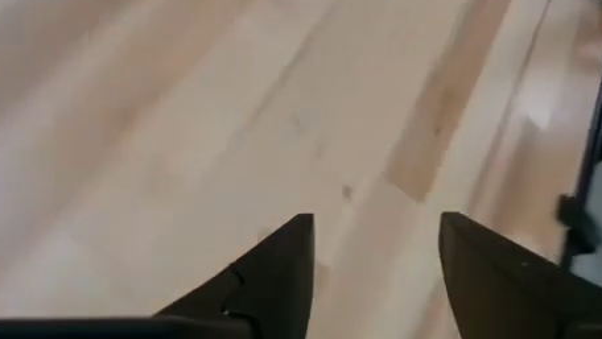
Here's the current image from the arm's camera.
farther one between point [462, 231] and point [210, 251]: Point [210, 251]
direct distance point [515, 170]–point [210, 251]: 0.255 meters
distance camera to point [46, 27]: 0.230 meters
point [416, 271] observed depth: 0.287 meters
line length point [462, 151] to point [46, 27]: 0.280 meters
